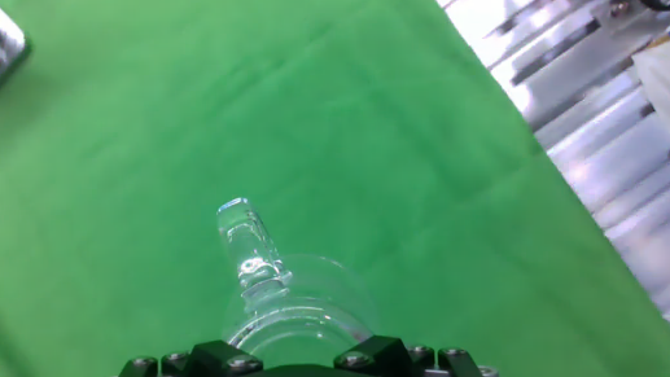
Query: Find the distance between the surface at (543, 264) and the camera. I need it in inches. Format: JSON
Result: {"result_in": 17}
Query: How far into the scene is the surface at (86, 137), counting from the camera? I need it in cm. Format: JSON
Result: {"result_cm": 50}
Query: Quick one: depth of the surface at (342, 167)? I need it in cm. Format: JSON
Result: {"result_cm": 46}
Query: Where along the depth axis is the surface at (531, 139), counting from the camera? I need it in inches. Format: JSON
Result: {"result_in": 17}
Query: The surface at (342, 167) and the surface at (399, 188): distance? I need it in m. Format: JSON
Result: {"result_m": 0.05}
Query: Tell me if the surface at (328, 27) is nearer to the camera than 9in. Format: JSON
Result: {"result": false}
